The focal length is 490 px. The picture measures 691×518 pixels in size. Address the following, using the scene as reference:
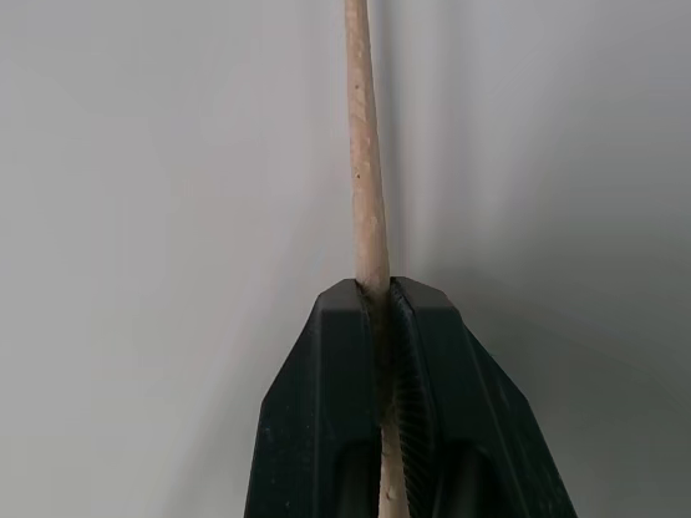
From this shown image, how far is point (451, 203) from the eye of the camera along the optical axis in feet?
0.408

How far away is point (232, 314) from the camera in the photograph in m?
0.116

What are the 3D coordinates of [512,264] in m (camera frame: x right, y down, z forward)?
(0.040, 0.001, 0.118)

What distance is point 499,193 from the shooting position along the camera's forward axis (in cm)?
12.5

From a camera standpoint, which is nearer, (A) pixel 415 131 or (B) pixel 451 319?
(B) pixel 451 319

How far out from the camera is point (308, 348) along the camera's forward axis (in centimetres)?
7.1

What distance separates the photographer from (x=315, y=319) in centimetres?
7.4

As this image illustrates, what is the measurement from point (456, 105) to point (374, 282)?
0.217ft

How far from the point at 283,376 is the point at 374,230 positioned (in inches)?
1.74

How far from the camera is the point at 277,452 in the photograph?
0.197 ft

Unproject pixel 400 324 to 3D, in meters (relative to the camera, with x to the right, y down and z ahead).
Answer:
(0.009, 0.010, 0.078)

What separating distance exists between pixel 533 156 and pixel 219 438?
0.340 ft

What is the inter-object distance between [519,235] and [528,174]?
0.018 meters

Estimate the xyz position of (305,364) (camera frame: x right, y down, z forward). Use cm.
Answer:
(-0.6, 1.5, 6.9)

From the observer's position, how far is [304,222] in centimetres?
12.3

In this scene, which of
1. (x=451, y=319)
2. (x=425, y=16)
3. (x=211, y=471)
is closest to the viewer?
(x=451, y=319)

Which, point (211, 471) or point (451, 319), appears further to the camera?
point (211, 471)

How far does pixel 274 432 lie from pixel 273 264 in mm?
62

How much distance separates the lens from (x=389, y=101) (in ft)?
0.448

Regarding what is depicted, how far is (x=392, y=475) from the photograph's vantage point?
0.082 meters

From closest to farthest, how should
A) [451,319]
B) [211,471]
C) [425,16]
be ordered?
[451,319], [211,471], [425,16]

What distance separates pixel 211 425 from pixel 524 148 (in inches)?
4.07
